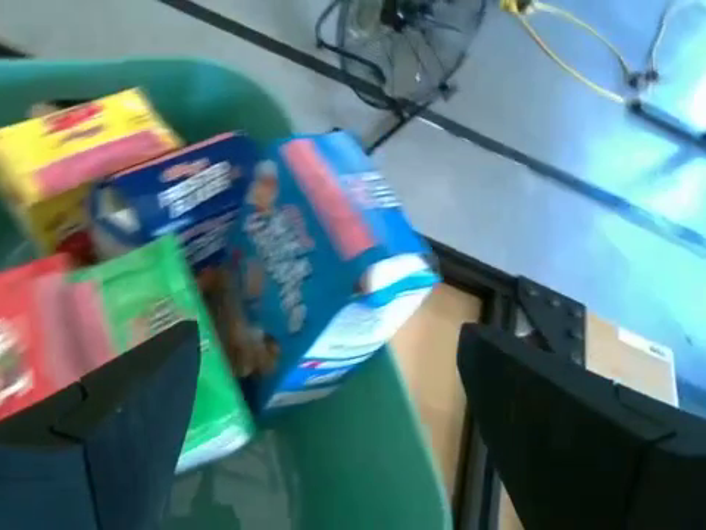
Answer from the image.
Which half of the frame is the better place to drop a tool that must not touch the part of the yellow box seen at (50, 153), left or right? Right.
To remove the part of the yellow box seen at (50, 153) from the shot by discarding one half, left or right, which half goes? Left.
